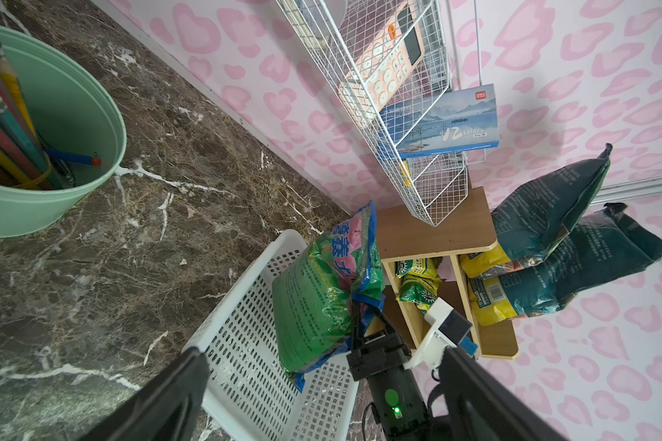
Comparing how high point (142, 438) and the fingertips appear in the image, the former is lower.
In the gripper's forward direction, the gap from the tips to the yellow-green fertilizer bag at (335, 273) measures 8.0in.
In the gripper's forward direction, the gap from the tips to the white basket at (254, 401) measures 7.2in.
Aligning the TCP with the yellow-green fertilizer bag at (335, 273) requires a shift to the right.
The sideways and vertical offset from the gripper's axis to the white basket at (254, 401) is 4.7in left and 14.3in down.
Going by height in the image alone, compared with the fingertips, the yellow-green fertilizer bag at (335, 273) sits higher.
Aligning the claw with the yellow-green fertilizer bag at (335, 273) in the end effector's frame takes 0.6in right and 4.8in down.
